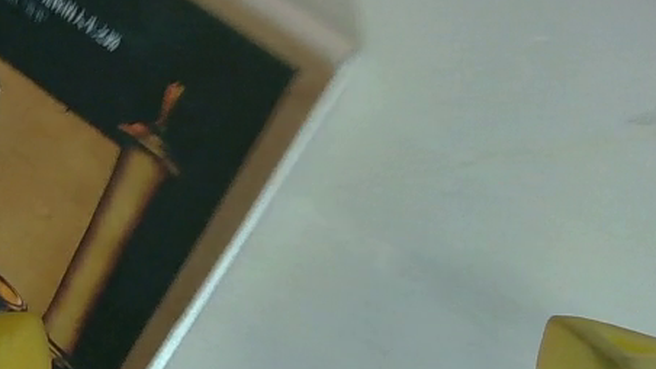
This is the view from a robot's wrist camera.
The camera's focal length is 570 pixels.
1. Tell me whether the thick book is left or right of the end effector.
left
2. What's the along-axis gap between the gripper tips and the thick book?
about 5 centimeters
